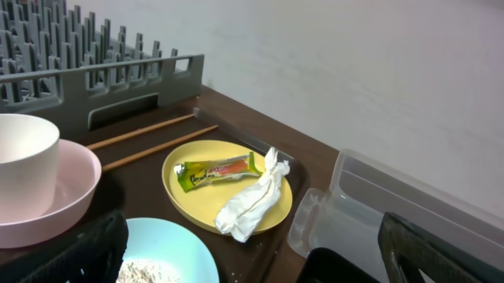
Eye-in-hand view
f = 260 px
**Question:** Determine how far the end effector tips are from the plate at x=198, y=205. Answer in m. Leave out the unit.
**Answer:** 0.245

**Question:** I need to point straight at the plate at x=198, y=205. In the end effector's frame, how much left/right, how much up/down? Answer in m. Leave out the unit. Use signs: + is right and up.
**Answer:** -0.067, -0.140

